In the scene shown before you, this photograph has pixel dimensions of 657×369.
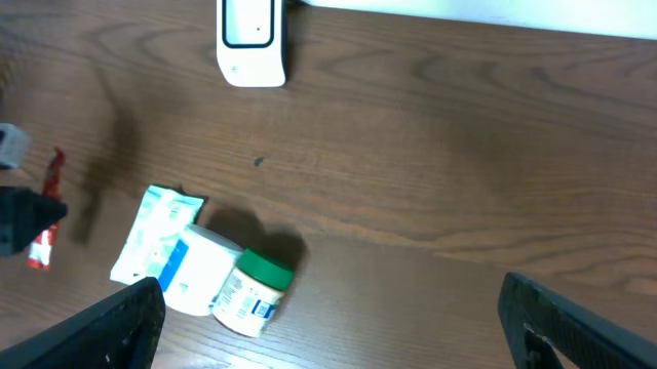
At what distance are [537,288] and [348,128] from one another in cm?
40.2

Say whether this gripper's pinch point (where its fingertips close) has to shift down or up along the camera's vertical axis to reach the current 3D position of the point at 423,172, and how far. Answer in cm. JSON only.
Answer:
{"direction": "up", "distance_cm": 4.9}

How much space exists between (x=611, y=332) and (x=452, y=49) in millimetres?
495

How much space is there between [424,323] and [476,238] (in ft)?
0.409

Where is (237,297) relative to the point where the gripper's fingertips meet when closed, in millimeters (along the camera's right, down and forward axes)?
(-96, 92, 271)

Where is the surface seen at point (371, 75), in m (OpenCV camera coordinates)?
(0.067, -0.158, 0.488)

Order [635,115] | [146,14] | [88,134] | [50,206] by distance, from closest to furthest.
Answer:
[50,206]
[635,115]
[88,134]
[146,14]

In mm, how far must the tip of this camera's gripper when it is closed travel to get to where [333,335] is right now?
349

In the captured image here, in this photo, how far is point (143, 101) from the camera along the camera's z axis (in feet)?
1.681

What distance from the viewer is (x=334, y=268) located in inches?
16.83

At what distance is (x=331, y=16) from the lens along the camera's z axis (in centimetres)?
51.9

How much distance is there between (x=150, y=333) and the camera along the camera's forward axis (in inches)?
3.29

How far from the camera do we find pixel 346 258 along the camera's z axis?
429 mm

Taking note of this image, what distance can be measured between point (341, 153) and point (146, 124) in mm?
300

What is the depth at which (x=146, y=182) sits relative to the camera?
480 mm

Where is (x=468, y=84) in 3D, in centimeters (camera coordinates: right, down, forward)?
(20.4, -14.0, 47.2)

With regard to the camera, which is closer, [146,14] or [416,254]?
[416,254]

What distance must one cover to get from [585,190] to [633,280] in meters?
0.116

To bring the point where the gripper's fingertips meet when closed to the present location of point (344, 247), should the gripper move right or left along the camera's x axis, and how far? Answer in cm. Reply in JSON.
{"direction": "right", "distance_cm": 2.5}

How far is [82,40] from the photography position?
0.552 meters

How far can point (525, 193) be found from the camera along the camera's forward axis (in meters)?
0.429

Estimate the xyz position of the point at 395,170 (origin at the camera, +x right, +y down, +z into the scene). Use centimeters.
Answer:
(9.5, -1.7, 45.1)

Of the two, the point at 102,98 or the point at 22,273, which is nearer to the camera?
the point at 22,273

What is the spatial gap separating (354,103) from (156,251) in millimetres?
335

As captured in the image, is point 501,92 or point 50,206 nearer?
point 50,206

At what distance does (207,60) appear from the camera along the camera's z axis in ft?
1.703

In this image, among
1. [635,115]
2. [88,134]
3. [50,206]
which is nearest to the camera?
[50,206]
